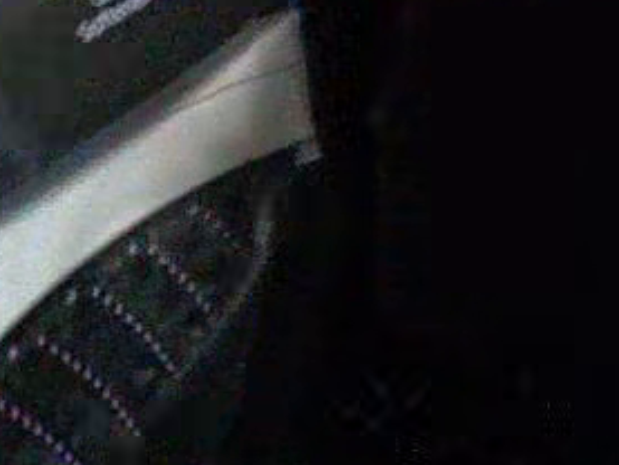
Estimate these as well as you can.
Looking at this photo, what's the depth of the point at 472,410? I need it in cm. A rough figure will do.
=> Depth: 7 centimeters.
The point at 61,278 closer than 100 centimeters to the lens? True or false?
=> True.
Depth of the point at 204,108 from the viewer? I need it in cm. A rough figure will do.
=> Roughly 42 centimeters from the viewpoint.
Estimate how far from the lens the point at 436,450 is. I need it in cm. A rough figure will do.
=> 7 centimeters or so.
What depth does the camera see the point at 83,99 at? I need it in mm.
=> The camera is 377 millimeters from the point at 83,99.
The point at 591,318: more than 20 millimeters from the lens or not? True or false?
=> True.
